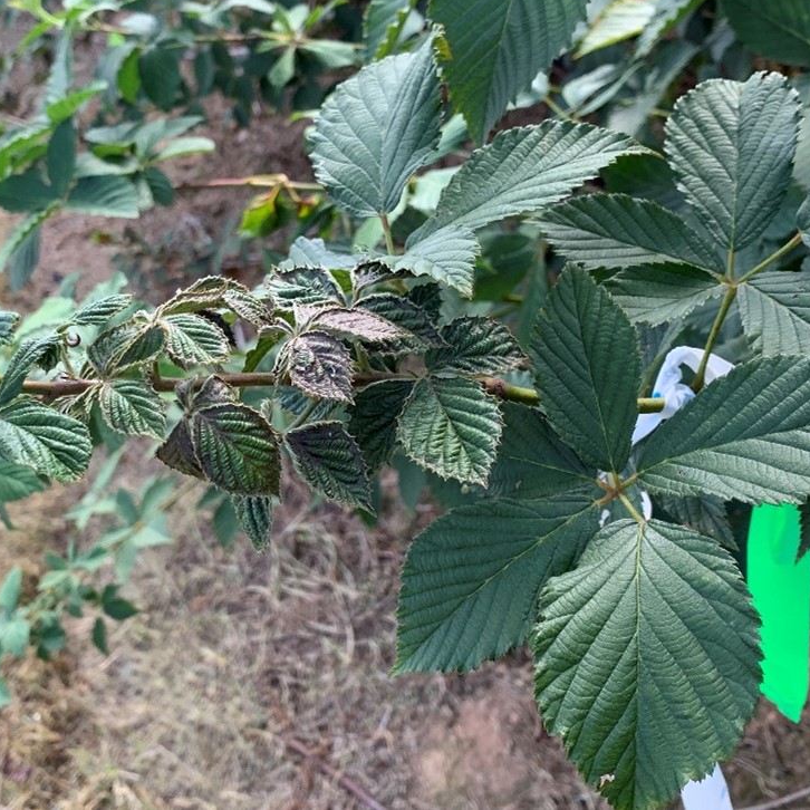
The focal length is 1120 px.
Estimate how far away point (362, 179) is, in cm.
44.6
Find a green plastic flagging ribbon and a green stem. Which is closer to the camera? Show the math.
Green plastic flagging ribbon: pixel (782, 604), depth ~ 48.0 cm
Green stem: pixel (225, 377), depth ~ 39.3 cm
Comparison: 39.3 < 48.0
Answer: green stem
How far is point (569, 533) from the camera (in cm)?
39.7
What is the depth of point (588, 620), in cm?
36.8
